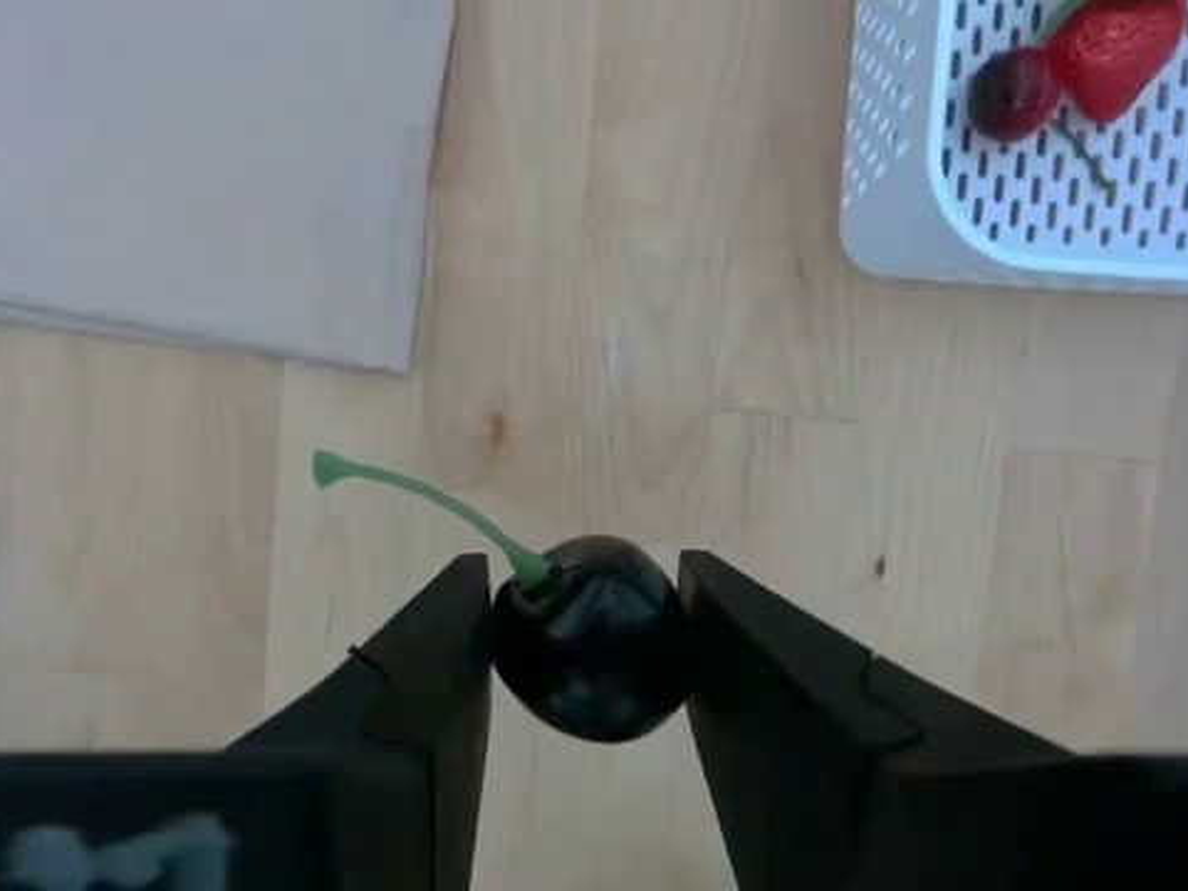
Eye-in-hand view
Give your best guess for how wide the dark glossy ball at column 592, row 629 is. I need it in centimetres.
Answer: 2.3 centimetres
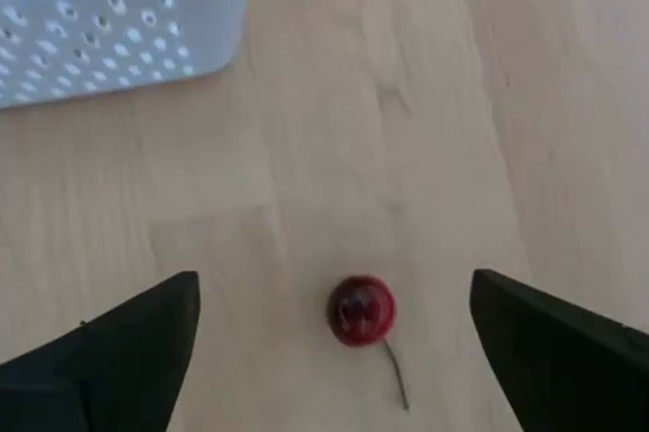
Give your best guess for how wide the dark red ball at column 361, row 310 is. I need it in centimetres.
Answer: 2.2 centimetres
